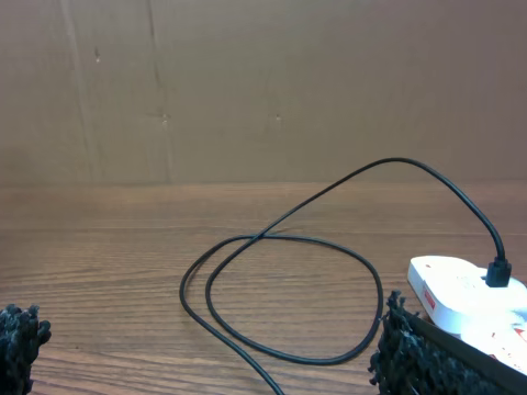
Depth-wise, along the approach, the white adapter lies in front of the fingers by 13.4 cm.
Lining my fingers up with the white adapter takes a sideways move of 20.2 cm to the right.
